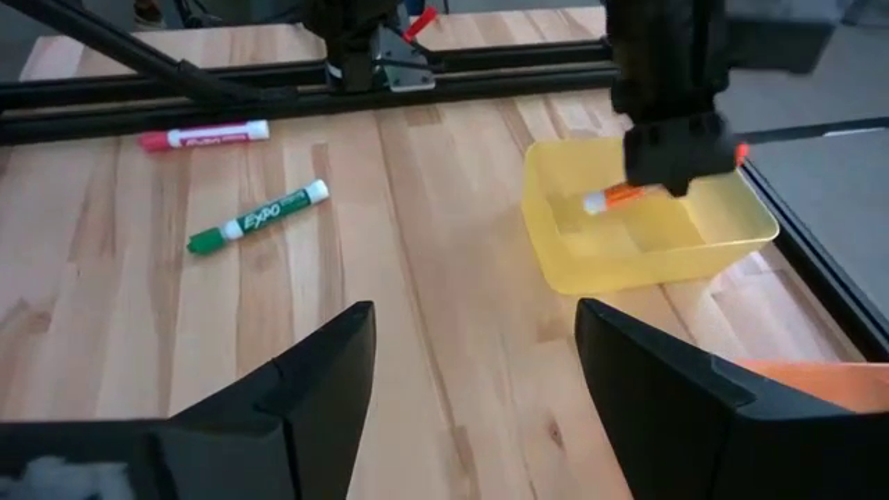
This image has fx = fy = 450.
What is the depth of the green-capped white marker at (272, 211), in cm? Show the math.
True size ≈ 12.4 cm
Opposite edges: (189, 249), (326, 188)
Size in the image = √((326 − 189)² + (249 − 188)²) = 150 px
Distance from the camera = focal length × true size / size in the image = 450 × 12.4 / 150 = 37.2 cm
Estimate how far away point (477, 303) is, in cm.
37.3
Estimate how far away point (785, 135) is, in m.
1.883
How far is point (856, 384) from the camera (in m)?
0.306
